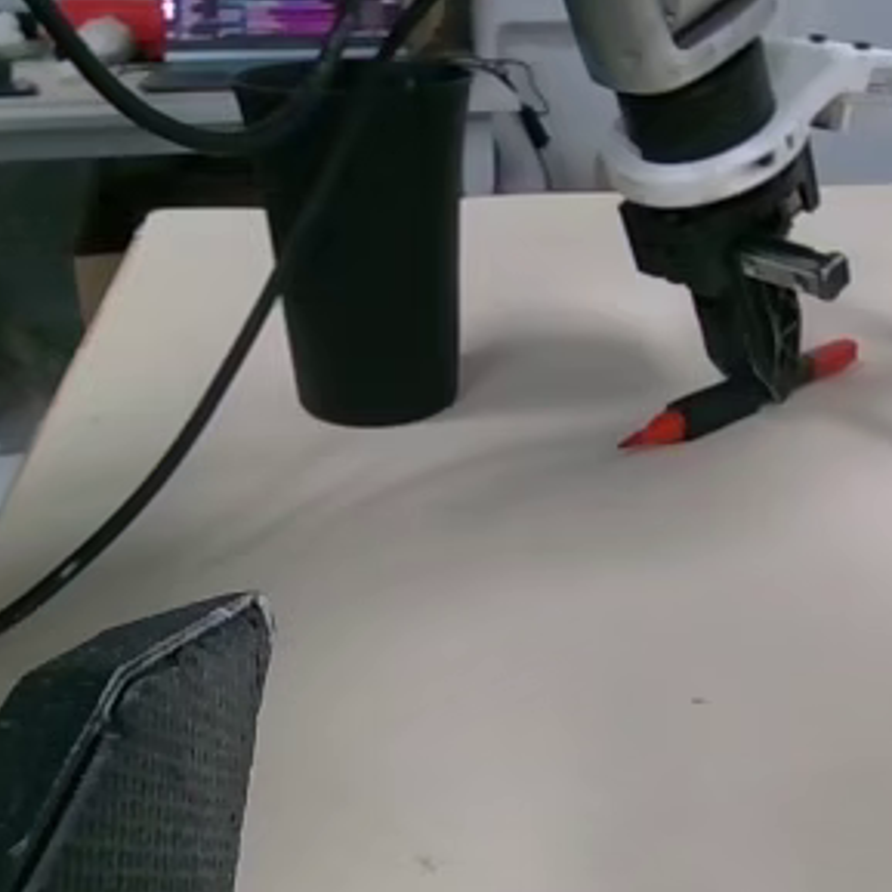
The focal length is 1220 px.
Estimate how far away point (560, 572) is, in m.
0.34
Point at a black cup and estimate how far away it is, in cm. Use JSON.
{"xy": [378, 276], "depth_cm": 40.1}
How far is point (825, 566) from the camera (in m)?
0.34
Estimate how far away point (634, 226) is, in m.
0.40
